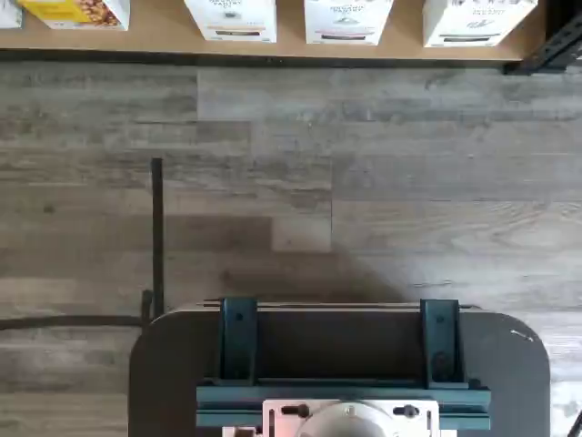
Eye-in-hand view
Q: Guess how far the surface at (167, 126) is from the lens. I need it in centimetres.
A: About 99.9 centimeters.
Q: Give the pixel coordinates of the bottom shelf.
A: (274, 50)
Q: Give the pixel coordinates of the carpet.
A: I'd need a view that shows the carpet, and this one doesn't.
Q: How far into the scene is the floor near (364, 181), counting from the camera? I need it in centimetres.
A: About 98.7 centimeters.
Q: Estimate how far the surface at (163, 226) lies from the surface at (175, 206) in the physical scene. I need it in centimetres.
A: About 4.2 centimeters.
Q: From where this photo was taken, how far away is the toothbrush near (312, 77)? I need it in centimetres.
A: I can't spot any toothbrush.
